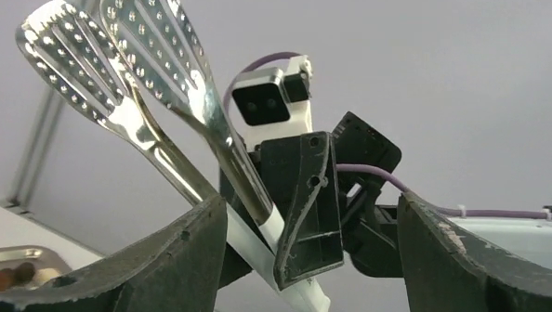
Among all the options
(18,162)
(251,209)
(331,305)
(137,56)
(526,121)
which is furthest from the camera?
(18,162)

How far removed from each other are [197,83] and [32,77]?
2.402 ft

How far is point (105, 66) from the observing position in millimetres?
185

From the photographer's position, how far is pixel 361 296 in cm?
76.7

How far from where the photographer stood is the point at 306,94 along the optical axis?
0.33 m

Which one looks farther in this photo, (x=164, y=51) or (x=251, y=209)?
(x=251, y=209)

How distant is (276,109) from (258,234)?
11.0cm

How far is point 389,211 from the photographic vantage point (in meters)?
0.42

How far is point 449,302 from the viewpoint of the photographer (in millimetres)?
87

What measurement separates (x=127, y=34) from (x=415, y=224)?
0.13 m

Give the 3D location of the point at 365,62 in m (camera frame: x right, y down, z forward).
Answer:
(0.167, -0.173, 0.729)

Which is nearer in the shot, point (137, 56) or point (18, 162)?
point (137, 56)

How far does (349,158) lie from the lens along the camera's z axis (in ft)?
1.23

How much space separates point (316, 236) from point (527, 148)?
23.32 inches

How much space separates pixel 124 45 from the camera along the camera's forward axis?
0.557 ft

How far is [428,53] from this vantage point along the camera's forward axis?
2.313 feet

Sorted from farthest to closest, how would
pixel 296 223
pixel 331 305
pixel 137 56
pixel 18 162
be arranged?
pixel 18 162 > pixel 331 305 > pixel 296 223 > pixel 137 56

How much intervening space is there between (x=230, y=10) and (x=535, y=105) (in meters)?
0.59

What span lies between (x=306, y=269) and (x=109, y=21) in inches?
7.23

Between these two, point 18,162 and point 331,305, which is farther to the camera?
point 18,162

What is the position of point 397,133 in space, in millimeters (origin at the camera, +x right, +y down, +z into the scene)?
(227, -42, 729)

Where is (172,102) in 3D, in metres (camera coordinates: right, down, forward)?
(-0.046, -0.024, 0.186)

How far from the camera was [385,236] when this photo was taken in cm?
37.6
